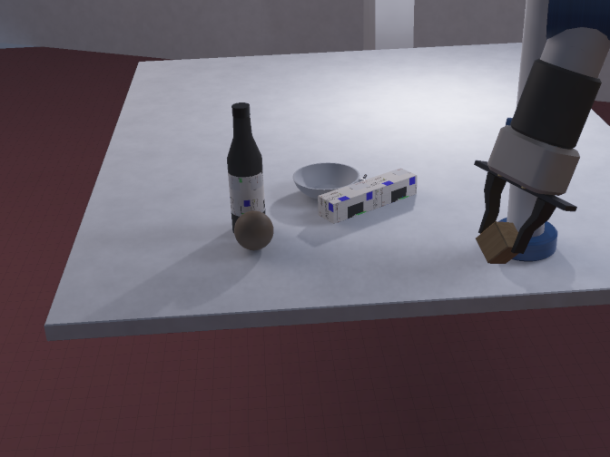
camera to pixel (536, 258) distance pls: In this image, the depth of pixel (536, 258) is roughly 4.7 ft.
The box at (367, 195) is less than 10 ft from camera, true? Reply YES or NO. YES
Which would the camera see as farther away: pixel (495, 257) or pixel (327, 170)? Between pixel (495, 257) and pixel (327, 170), the more distant from the lens is pixel (327, 170).
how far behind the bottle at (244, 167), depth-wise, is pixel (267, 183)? Along the viewing axis, pixel (267, 183) lies beyond the bottle at (244, 167) by 0.9 ft.
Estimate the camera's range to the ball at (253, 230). From the lens, the ball at (253, 230) is about 4.8 ft away.
